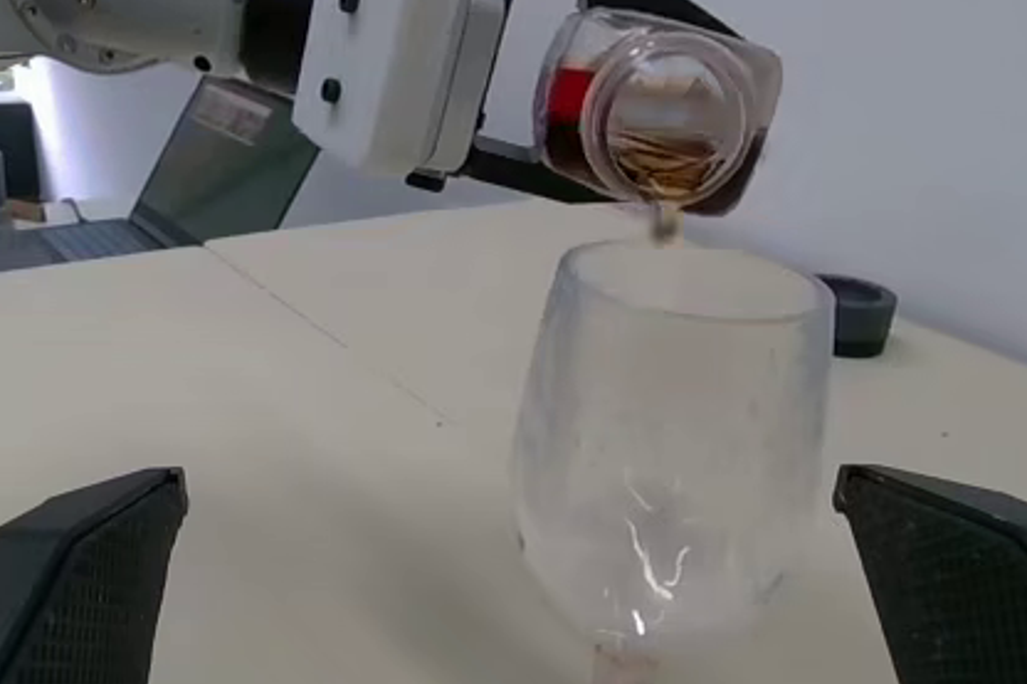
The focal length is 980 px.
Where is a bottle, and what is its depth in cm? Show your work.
Position in the image: (611, 97)
Edge pixels: (620, 198), (681, 26)
Span in the image = √((681 − 620)² + (198 − 26)²) = 182 px
Real span ≈ 3.7 cm
Depth = focal length × real span / span in the image = 980 × 3.7 / 182 = 19.9 cm
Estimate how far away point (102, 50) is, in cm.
27.1
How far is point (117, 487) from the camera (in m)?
0.093
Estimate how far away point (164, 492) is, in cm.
9.8
